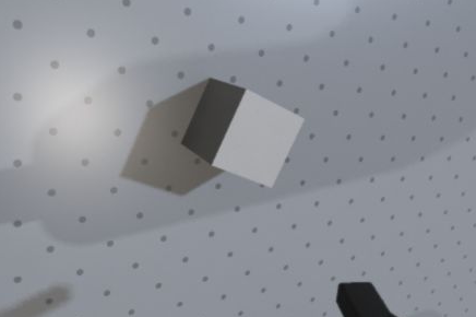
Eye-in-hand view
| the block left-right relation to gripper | Right. |
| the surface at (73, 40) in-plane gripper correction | Left by 3 cm / up by 6 cm. |
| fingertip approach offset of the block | 4 cm. |
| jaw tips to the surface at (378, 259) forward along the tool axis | 11 cm. |
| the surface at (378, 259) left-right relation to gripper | Right. |
